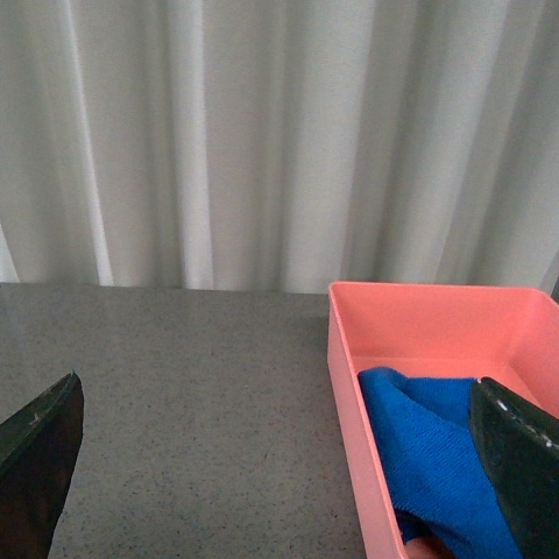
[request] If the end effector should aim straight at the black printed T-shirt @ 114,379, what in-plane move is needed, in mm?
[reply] No black printed T-shirt in view.
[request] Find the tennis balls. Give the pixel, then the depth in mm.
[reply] Not found.
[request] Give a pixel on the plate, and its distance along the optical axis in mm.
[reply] Not visible.
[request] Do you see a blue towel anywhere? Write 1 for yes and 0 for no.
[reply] 1
